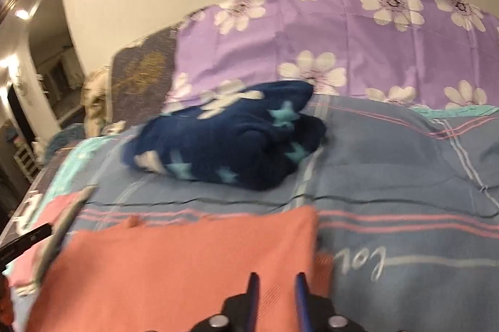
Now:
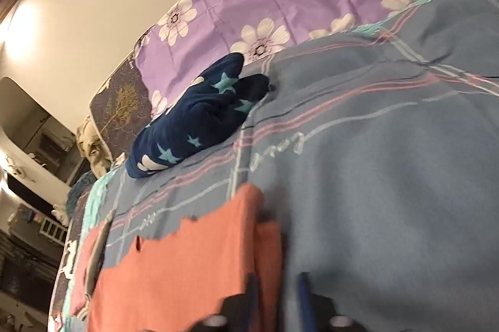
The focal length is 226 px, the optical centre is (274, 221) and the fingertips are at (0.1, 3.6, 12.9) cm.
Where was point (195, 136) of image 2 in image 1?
[236, 171]
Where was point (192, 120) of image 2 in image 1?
[240, 152]
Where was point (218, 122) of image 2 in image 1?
[268, 167]
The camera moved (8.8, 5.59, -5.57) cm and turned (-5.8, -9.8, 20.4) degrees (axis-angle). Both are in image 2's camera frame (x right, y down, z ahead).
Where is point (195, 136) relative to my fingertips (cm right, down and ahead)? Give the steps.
Match in image 1: (236, 171)
Lens distortion: too large to triangulate
Depth ≈ 29.8 cm
Right of the camera ≈ -11.5 cm
Down from the camera ≈ -12.4 cm
Offset = (right, down, depth) − fingertips = (-11.5, -12.4, 29.8) − (0.1, 3.6, 12.9) = (-11.6, -16.0, 16.9) cm
Between the fingers? no
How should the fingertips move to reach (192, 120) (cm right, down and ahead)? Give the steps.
Match in image 1: (240, 152)
Lens distortion: too large to triangulate
Depth ≈ 28.5 cm
Right of the camera ≈ -11.8 cm
Down from the camera ≈ -14.4 cm
Offset = (right, down, depth) − fingertips = (-11.8, -14.4, 28.5) − (0.1, 3.6, 12.9) = (-11.9, -18.0, 15.6) cm
Between the fingers? no
